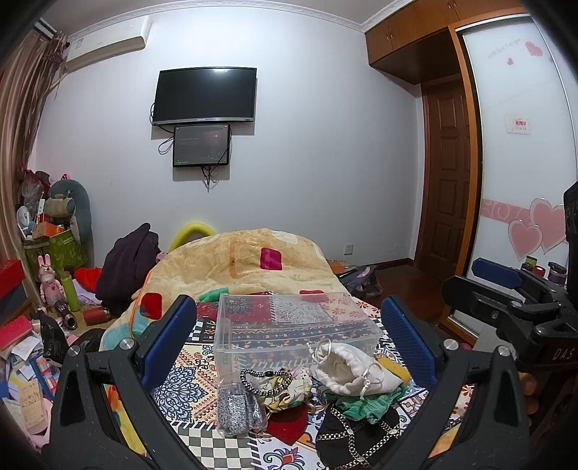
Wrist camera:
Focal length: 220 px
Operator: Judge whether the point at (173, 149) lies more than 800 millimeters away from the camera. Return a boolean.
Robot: true
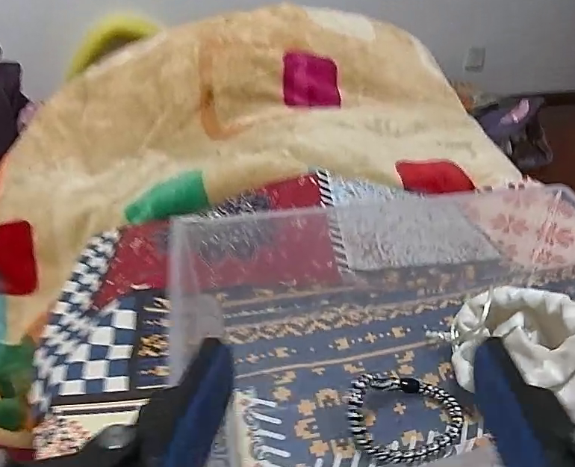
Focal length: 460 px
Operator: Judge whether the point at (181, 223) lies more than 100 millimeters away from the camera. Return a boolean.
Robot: true
